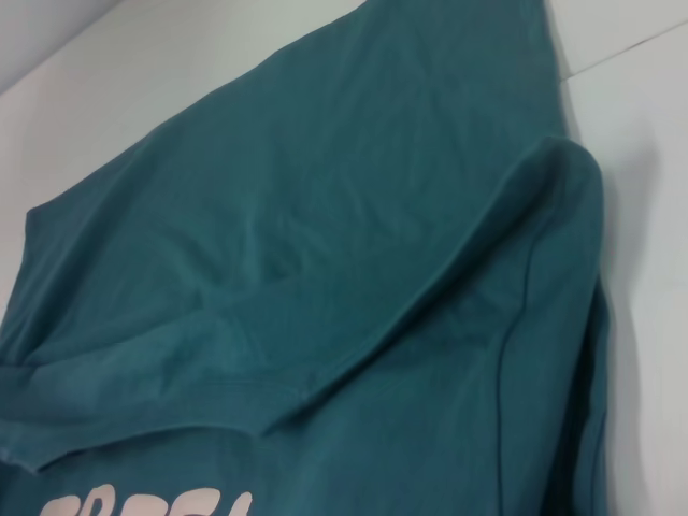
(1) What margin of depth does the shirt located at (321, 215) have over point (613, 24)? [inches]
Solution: around 2.0 inches
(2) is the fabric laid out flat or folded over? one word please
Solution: folded
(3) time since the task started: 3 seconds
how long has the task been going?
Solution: 3 seconds
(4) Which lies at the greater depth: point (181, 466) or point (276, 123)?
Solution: point (276, 123)
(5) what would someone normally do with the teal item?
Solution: it looks like a piece of clothing, so it's normally worn on the body.
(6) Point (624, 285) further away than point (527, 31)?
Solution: no
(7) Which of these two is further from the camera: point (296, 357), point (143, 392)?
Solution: point (143, 392)
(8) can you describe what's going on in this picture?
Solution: a teal piece of clothing, probably a shirt, is lying on a white surface with part of it folded over. the tops of some pale printed letters show at the bottom edge of the photo. nothing else is clearly visible on the surface.
